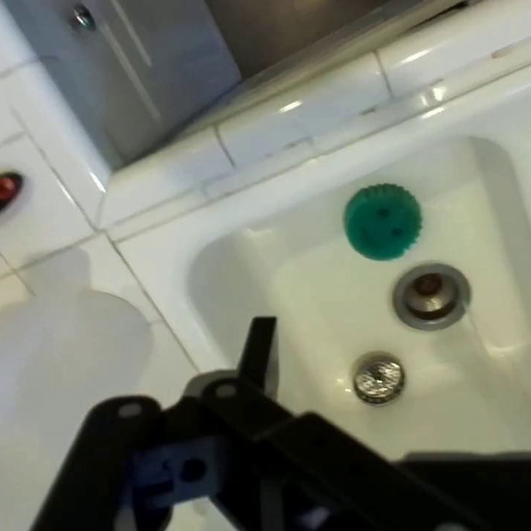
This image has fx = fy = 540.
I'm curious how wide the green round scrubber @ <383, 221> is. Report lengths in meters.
Around 0.101 m

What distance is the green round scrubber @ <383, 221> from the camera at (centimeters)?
Around 69.9 cm

